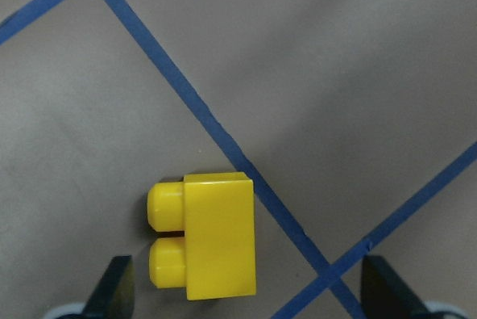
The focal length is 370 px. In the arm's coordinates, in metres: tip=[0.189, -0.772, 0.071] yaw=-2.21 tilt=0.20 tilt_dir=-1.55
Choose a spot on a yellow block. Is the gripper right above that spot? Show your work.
Yellow block: at (209, 206)
Where the gripper would land: (233, 235)
Error right in the image ≈ -0.013 m
Error up in the image ≈ 0.016 m
Image right, in the arm's axes = (cos(yaw), sin(yaw)) = (cos(-2.21), sin(-2.21)) = (-0.597, -0.803)
Image up, in the arm's axes = (-sin(yaw), cos(yaw)) = (0.803, -0.597)
Move = error right * image right + error up * image up = -0.013 * (-0.597, -0.803) + 0.016 * (0.803, -0.597) = (0.021, 0.001) m
Target = tip + move = (0.189, -0.772) + (0.021, 0.001) = (0.210, -0.771) m
Distance to move = sqrt(0.021^2 + 0.001^2) = 0.021 m
Lined up (within 0.02 m)? 0.021 >= 0.02, so no
